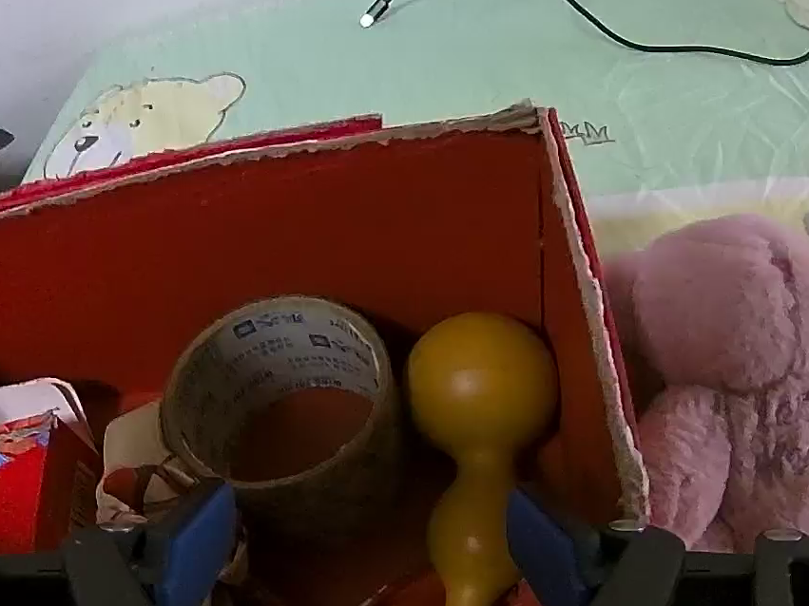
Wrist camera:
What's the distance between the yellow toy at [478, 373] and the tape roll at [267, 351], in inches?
My estimate is 3.6 inches.
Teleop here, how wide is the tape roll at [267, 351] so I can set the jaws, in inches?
3.3 inches, roughly.
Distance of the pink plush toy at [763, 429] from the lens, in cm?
I'd say 15.4 centimetres.
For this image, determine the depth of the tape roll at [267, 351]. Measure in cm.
Close to 28.8 centimetres.
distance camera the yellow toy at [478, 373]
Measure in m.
Roughly 0.241 metres.
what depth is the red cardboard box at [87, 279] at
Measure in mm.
I'd say 260 millimetres.
